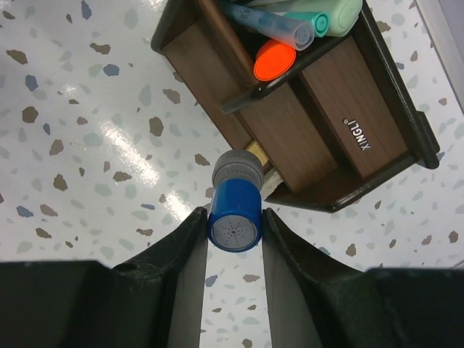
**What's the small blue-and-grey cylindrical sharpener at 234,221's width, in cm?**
2.5cm

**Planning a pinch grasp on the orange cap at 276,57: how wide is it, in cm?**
2.0cm

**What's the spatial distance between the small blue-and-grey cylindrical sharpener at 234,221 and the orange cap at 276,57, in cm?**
9.5cm

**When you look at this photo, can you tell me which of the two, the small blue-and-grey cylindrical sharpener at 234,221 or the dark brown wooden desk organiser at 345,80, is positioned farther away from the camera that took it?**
The dark brown wooden desk organiser

